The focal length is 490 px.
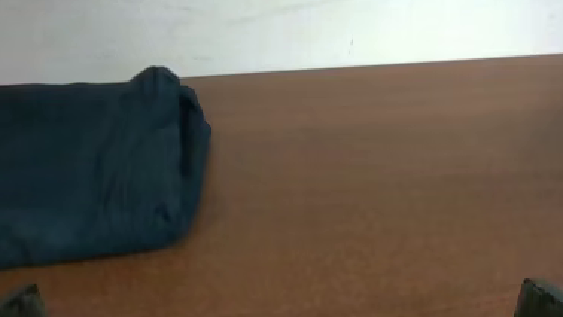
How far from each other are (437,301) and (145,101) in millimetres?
311

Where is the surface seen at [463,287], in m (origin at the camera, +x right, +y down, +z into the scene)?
(0.117, 0.083, 0.314)

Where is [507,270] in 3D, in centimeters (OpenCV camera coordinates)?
(15.1, 7.4, 32.4)

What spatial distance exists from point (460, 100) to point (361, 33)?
0.152 metres

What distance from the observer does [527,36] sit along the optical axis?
619 mm

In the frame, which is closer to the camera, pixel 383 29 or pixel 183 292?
pixel 183 292

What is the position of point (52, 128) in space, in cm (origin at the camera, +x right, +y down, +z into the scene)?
(-20.4, -2.7, 43.0)

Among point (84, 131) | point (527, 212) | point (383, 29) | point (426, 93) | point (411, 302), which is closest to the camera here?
point (411, 302)

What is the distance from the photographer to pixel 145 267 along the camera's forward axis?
341 mm

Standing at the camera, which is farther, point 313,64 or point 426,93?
point 313,64

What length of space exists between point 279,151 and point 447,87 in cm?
23.3

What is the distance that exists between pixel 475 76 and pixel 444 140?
16.4 cm

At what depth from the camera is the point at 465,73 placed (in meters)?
0.591

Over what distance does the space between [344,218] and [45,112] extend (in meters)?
0.295

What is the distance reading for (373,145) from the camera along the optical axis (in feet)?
1.515

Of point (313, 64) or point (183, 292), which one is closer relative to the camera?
point (183, 292)

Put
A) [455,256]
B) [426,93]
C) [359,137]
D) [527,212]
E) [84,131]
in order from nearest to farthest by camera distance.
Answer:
1. [455,256]
2. [527,212]
3. [84,131]
4. [359,137]
5. [426,93]

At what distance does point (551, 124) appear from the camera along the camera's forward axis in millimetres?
480

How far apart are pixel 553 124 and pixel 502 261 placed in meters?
0.218

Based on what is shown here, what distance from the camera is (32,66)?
0.591 m

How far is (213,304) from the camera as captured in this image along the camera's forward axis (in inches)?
12.30

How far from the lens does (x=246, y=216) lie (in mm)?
383

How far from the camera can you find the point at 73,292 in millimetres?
324
